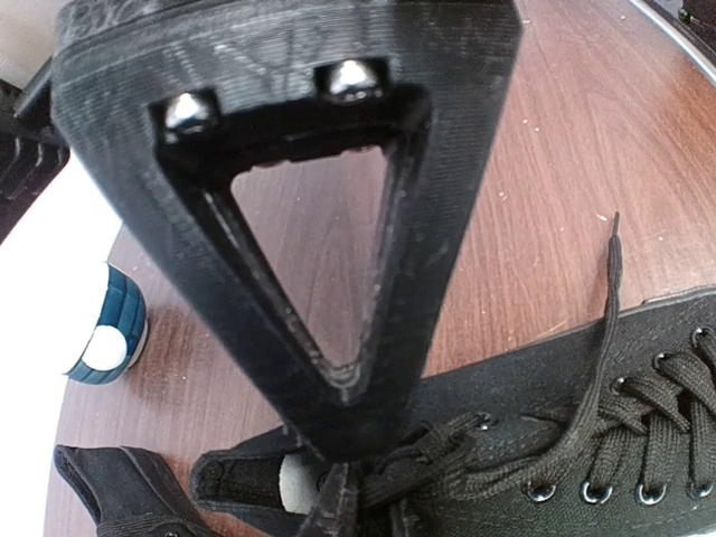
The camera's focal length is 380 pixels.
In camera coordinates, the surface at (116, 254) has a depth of 45.1 centimetres.
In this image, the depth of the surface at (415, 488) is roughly 8.0 centimetres.
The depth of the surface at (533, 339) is 15.4 centimetres.
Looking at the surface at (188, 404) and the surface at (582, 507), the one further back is the surface at (188, 404).
